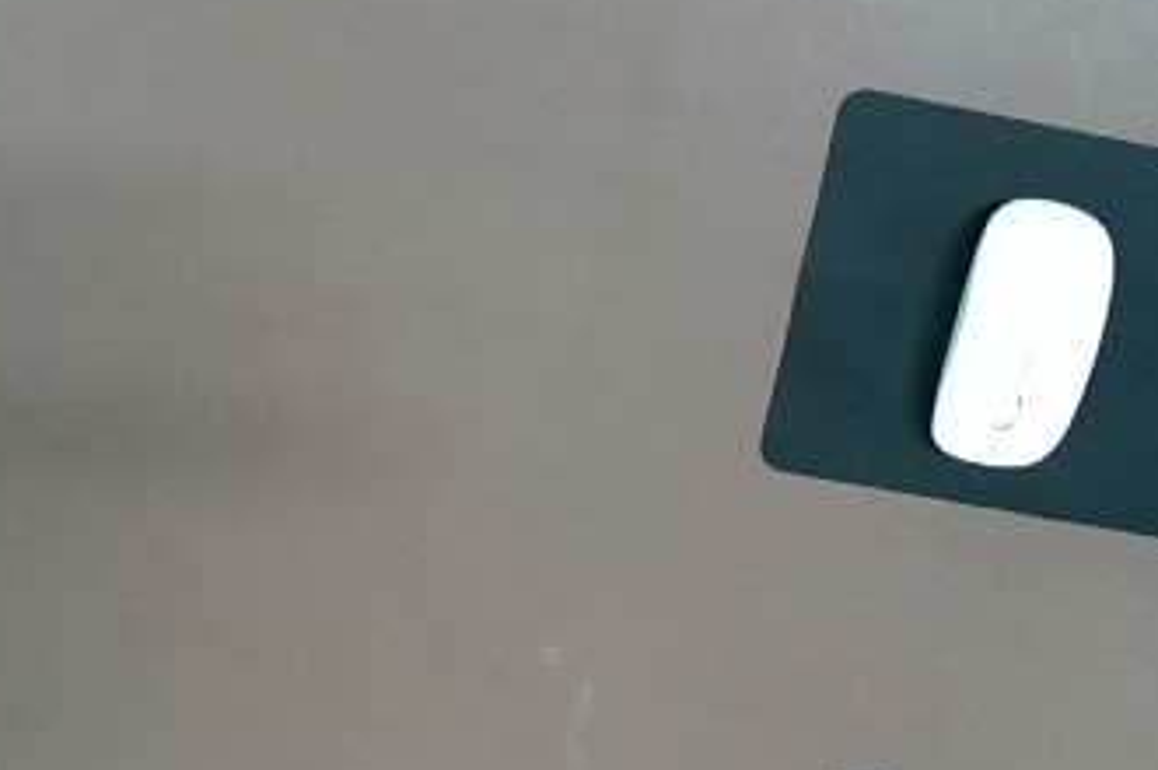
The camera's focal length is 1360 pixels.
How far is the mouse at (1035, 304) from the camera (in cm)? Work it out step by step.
Actual size ≈ 11.0 cm
Edge pixels: (991, 465), (1063, 206)
Size in pixels = √((1063 - 991)² + (465 - 206)²) = 269 px
Depth = focal length · actual size / size in pixels = 1360 · 11.0 / 269 = 55.6 cm
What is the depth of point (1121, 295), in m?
0.564
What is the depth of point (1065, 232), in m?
0.542
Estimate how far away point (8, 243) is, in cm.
54.7
